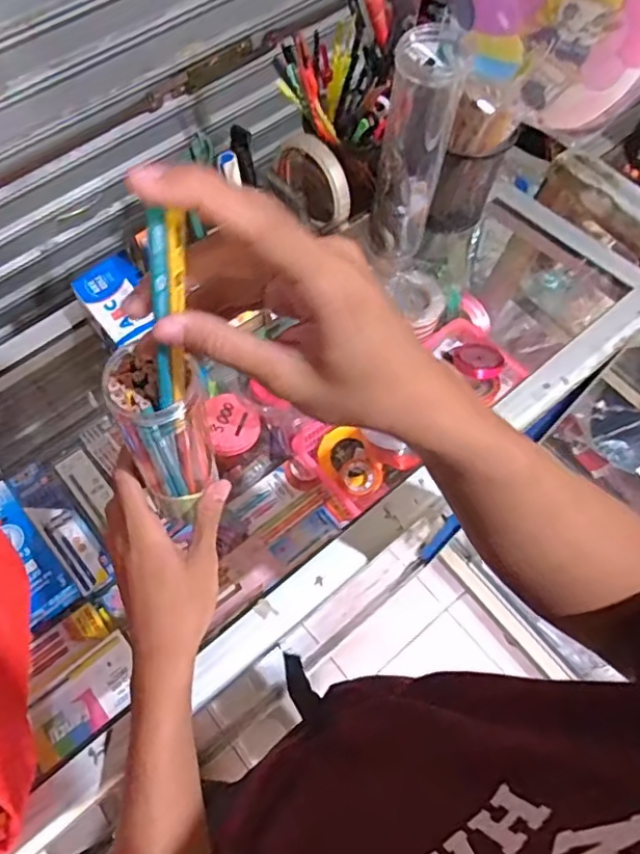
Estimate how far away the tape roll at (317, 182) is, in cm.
54.5
